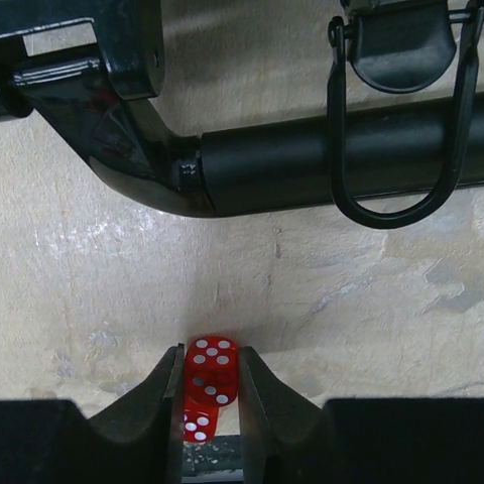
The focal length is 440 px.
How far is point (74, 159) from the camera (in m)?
0.131
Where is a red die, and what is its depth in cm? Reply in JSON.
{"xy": [213, 350], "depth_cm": 15.0}
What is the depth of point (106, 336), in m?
0.161
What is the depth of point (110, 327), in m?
0.158
